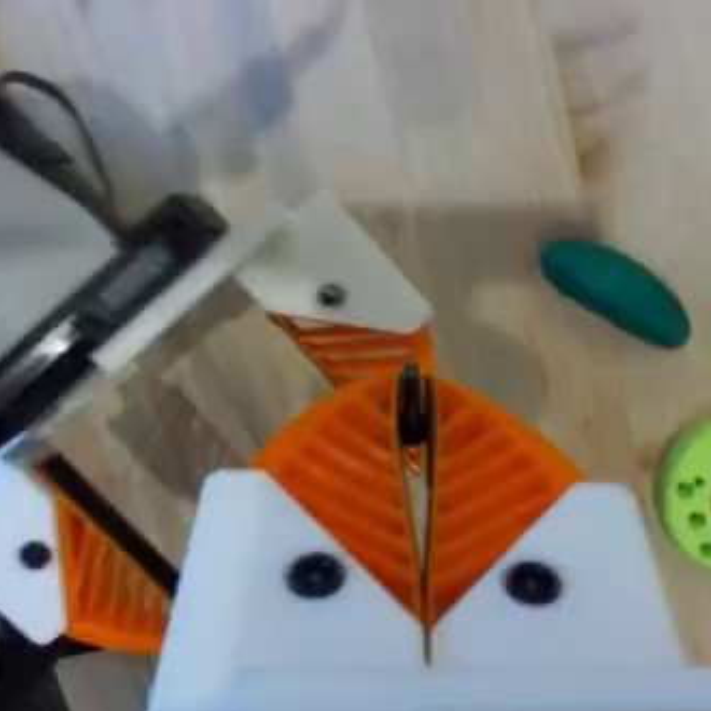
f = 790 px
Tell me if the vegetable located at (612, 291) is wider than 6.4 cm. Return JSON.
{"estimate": false}
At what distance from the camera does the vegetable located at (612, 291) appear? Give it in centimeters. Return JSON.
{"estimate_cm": 40.2}
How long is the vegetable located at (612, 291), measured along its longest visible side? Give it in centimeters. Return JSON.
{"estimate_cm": 9.2}
